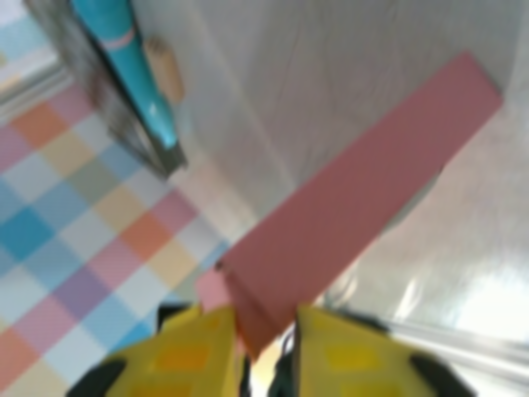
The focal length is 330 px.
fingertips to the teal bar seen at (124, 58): 14 centimeters left; 6 centimeters up; 28 centimeters forward.
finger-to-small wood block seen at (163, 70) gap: 29 centimeters.
